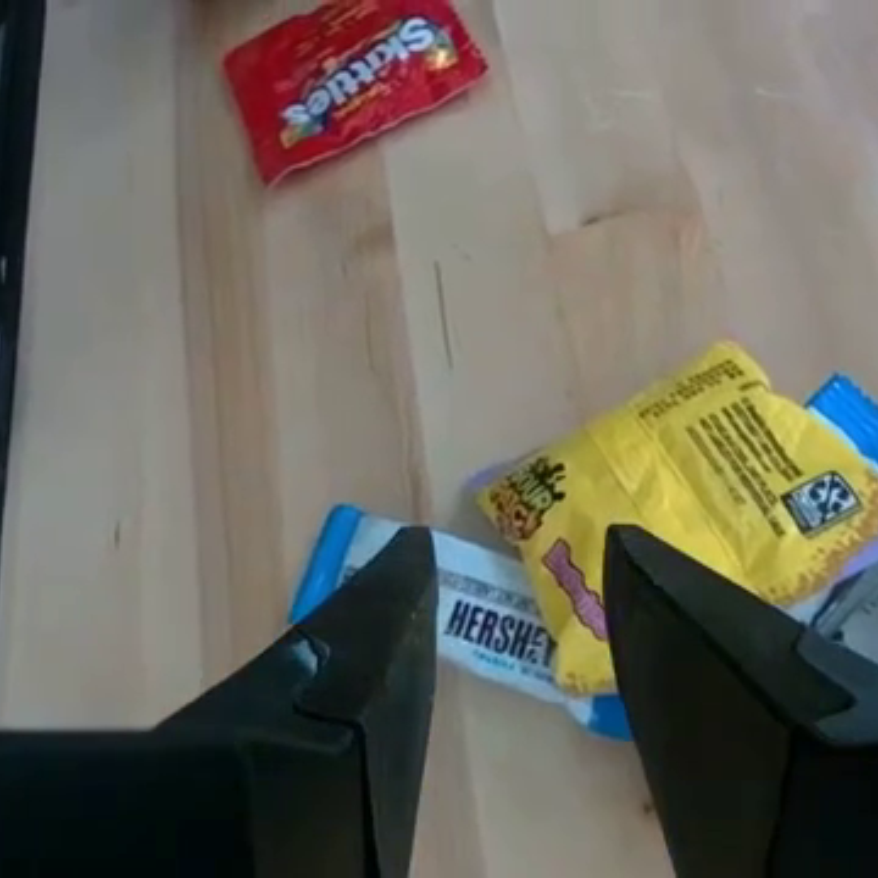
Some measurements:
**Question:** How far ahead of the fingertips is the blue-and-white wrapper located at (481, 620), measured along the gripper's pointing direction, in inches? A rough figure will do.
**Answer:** 2 in

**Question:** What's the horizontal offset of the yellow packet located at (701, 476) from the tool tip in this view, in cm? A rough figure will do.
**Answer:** 4 cm to the right

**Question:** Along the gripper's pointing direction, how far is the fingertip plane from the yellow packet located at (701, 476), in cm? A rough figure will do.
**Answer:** 6 cm

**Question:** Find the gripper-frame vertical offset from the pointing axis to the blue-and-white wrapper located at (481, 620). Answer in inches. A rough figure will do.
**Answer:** 2 in down

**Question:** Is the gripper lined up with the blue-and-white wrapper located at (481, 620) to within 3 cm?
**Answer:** nope

